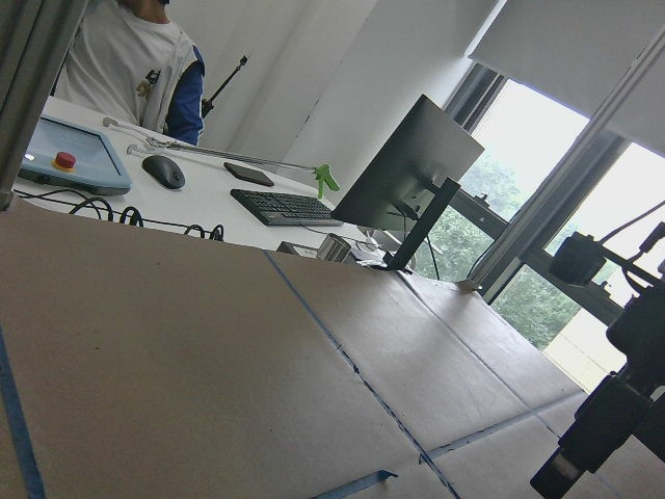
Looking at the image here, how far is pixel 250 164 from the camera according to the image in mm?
1575

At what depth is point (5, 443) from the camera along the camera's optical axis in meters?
0.30

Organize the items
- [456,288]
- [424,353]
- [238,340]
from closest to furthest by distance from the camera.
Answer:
[238,340] → [424,353] → [456,288]

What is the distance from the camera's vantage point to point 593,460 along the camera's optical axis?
12.83 inches

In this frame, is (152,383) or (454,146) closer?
(152,383)

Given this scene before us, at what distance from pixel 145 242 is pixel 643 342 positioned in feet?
1.74

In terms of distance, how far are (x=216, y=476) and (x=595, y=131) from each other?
3.993 feet

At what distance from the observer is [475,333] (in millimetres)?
1075

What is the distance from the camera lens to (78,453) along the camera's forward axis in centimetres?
32.6

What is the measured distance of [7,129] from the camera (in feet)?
1.44

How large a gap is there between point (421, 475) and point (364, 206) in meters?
0.68

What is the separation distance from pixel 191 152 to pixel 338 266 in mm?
593

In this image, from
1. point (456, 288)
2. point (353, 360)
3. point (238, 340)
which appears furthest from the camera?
point (456, 288)

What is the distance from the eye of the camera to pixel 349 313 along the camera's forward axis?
774 millimetres

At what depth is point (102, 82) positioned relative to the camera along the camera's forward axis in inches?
54.25

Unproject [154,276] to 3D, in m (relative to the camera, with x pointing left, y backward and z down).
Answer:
(0.205, -0.554, 0.027)

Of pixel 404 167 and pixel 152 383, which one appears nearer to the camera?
pixel 152 383

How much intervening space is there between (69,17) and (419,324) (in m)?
0.72

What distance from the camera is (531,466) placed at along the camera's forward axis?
27.05 inches

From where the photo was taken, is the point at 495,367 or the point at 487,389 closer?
the point at 487,389

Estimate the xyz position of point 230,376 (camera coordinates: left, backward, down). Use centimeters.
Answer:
(10.2, -48.1, 12.4)

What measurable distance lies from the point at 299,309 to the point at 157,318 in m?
0.24

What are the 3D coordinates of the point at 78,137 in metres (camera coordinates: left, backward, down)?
(0.492, -0.932, -0.221)
